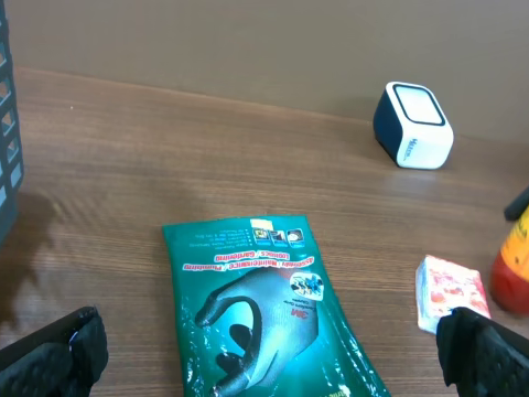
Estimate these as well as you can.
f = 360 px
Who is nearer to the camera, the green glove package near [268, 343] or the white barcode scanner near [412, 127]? green glove package
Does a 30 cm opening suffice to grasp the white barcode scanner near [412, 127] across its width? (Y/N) Y
